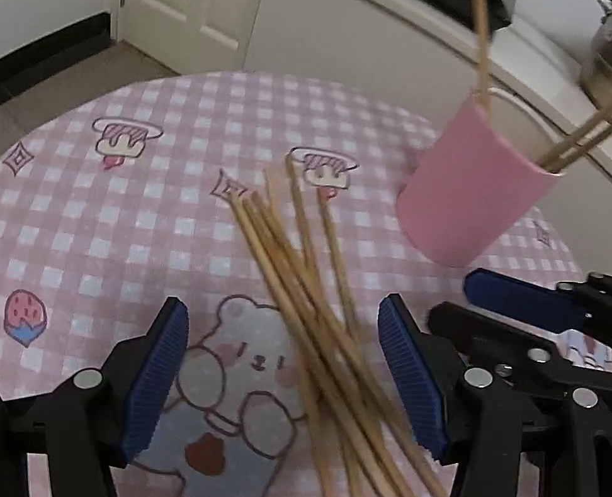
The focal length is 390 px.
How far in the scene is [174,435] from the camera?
16.7 centimetres

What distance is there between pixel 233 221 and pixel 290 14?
39.4 centimetres

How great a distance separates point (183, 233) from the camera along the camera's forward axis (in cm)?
22.7

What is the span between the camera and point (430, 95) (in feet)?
1.537

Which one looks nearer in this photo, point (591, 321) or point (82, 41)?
point (591, 321)

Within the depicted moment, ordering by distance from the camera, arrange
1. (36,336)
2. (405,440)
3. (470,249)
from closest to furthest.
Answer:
1. (36,336)
2. (405,440)
3. (470,249)

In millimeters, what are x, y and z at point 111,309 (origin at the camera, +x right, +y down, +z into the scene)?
(-103, 35, 189)

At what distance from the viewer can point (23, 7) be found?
0.932 meters

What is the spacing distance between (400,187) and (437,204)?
62mm

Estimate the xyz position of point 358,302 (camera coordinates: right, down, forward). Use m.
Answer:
(0.033, 0.034, 0.239)

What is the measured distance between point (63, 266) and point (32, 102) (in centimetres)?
133.2

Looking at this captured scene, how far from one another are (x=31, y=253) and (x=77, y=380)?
15.6cm

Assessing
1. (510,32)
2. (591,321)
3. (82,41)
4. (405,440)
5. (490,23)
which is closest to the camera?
(591,321)

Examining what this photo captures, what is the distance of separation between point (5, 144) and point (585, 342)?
4.783ft

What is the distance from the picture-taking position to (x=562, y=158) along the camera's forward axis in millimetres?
209

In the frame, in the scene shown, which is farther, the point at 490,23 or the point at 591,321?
the point at 490,23

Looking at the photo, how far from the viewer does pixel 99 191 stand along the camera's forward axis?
0.728 ft

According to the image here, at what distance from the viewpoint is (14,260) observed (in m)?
0.179

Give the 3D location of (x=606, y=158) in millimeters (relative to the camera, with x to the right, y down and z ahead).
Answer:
(392, -102, 384)

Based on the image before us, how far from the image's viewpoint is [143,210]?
226 mm

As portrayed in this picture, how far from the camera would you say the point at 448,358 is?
89mm

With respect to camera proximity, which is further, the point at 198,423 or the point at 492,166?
the point at 492,166

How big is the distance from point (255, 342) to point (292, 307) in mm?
31
